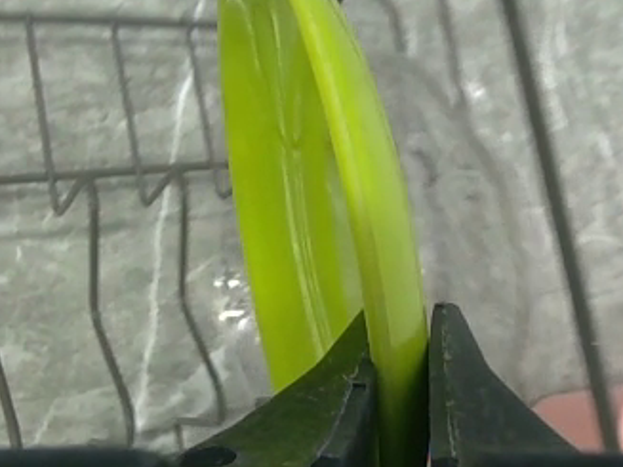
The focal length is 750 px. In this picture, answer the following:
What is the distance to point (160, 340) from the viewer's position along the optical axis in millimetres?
315

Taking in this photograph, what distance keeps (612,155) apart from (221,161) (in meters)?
0.248

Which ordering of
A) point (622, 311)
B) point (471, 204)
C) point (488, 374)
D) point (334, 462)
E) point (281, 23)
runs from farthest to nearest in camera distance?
point (622, 311) → point (471, 204) → point (281, 23) → point (488, 374) → point (334, 462)

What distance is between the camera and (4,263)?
29.8cm

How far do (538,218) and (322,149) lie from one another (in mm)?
238

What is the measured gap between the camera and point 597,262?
0.421m

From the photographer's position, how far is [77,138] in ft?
1.041

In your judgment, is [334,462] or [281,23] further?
[281,23]

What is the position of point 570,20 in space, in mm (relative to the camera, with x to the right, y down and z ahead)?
(162, -134, 450)

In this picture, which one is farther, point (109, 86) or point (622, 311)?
point (622, 311)

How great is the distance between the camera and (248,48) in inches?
8.35

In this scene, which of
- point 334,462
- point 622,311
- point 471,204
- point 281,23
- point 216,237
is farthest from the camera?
point 622,311

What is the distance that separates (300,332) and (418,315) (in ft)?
0.377

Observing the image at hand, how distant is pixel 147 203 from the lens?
322mm

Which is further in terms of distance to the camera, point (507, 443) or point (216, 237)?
point (216, 237)

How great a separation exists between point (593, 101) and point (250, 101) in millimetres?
295

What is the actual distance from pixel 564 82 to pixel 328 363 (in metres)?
0.377

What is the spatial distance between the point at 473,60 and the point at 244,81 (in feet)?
0.735

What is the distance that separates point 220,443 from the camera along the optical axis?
0.082m

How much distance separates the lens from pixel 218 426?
0.318 metres

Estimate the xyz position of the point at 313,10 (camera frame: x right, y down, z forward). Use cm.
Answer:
(0.1, -3.9, 13.2)

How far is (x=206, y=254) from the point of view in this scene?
329mm

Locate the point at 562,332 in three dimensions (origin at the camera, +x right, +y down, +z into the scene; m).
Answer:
(0.139, 0.055, 0.400)
